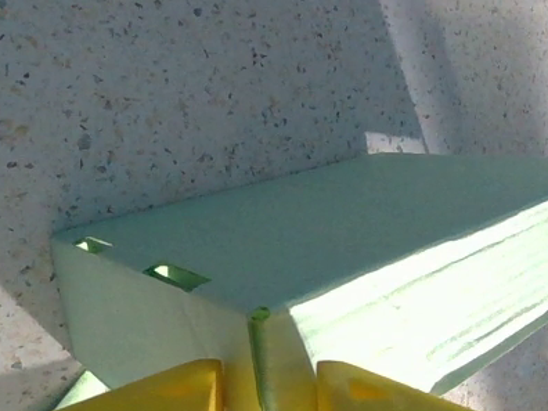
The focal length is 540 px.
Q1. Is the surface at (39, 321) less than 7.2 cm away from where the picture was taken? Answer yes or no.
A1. no

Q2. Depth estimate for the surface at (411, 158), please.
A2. From the viewpoint of this photo, the surface at (411, 158) is 21.6 cm away.

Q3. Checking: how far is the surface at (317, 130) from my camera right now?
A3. The camera is separated from the surface at (317, 130) by 22.7 cm.

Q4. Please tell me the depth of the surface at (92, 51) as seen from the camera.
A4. The z-distance from the camera to the surface at (92, 51) is 16.5 cm.

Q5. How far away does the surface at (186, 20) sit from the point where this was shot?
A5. The surface at (186, 20) is at a depth of 18.5 cm.

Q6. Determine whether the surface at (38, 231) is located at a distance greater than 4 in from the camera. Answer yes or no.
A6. yes

